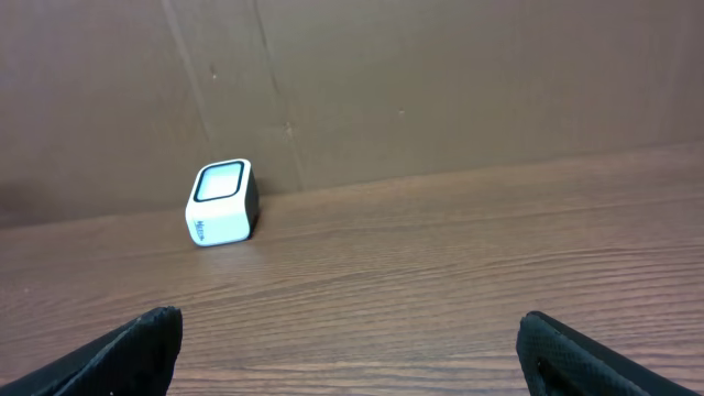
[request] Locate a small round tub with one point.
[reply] I can't answer that: there isn't a small round tub in the photo.
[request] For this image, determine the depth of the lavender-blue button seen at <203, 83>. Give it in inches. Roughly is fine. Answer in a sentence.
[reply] I don't see the lavender-blue button anywhere in the frame.
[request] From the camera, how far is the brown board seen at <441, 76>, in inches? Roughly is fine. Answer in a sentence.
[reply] I'd say 21 inches.
